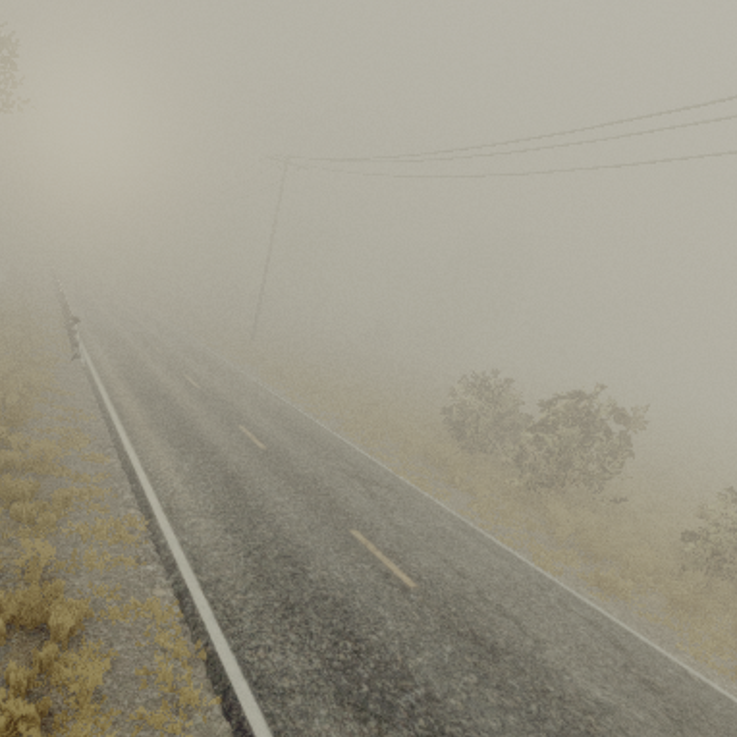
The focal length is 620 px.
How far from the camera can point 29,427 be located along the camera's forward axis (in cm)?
1440

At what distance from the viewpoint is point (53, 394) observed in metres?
18.0

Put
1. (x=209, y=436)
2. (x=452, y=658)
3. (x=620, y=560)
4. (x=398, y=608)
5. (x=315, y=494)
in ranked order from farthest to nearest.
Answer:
(x=209, y=436)
(x=620, y=560)
(x=315, y=494)
(x=398, y=608)
(x=452, y=658)

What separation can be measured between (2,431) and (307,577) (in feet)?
25.9

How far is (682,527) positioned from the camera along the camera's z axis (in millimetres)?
17482

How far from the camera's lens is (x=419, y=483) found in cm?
1686

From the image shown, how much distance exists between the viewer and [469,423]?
22649 mm

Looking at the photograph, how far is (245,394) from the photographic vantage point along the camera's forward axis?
23461 millimetres

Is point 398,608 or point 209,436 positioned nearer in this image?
point 398,608

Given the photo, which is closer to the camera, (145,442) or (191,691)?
(191,691)

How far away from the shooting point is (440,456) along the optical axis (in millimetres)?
19866

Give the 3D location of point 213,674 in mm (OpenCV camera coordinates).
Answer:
(-1837, 3622, 6729)

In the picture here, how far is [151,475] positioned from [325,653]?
667 cm

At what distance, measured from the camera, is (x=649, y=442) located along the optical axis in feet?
112

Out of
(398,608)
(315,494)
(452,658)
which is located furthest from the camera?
(315,494)

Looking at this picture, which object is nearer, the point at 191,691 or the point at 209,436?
the point at 191,691

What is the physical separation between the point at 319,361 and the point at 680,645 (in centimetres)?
2884

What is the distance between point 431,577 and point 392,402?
1953 cm
